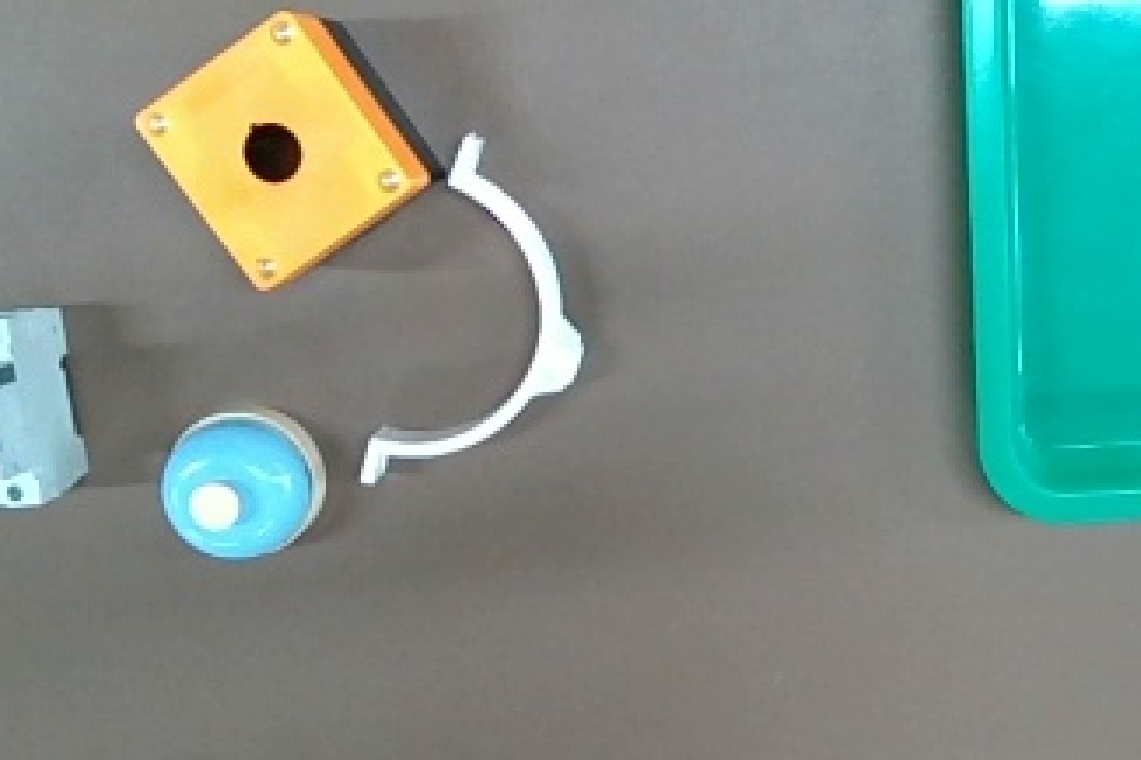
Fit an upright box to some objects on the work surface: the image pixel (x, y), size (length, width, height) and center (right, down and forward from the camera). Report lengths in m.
1. blue round button: [246, 485]; [0.058, 0.057, 0.042]; [-0.132, 0.042, 0.590] m
2. white curved plastic part: [558, 358]; [0.148, 0.073, 0.019]; [-0.030, -0.019, 0.574] m

